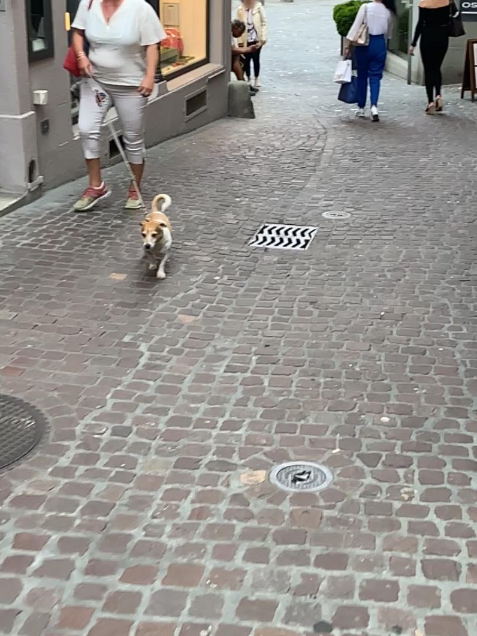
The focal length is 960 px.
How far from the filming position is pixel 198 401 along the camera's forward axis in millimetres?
3677

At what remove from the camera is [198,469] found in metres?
3.17

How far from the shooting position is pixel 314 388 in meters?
3.79

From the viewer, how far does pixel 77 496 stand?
3.01 metres

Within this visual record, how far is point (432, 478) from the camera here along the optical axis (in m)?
3.08

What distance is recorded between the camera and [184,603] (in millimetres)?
2491

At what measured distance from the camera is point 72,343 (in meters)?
4.19

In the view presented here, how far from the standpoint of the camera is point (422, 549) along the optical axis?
268cm
